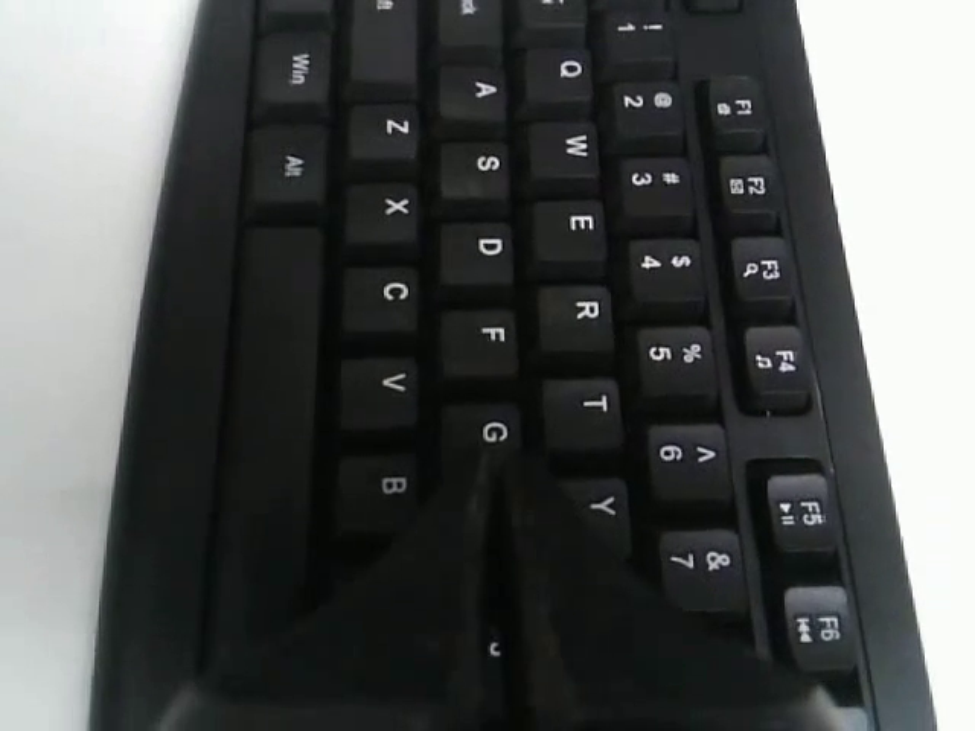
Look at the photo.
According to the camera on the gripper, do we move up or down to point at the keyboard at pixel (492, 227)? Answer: Direction: up.
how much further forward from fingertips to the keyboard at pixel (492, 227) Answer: 0.050 meters.
